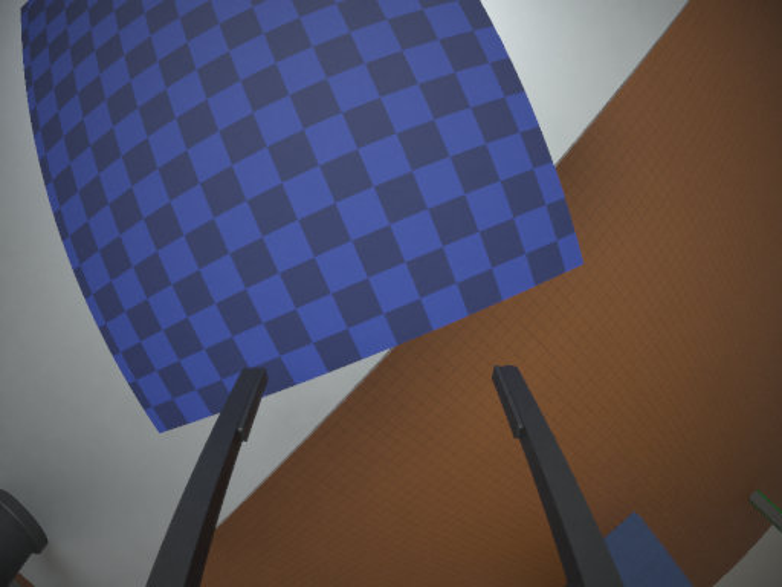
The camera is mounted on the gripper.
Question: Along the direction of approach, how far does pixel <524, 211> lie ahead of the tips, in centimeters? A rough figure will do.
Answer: Approx. 7 centimeters.

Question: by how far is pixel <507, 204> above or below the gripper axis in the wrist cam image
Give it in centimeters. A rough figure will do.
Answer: A correction of 4 centimeters up.

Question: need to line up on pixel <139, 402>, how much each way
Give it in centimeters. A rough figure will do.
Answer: You'd go 15 centimeters to the left and 7 centimeters down.

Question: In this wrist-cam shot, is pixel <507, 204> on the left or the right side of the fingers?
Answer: Right for pixel <507, 204>.

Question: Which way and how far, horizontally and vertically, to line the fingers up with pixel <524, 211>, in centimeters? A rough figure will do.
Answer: Slide 7 centimeters to the right and 4 centimeters up.

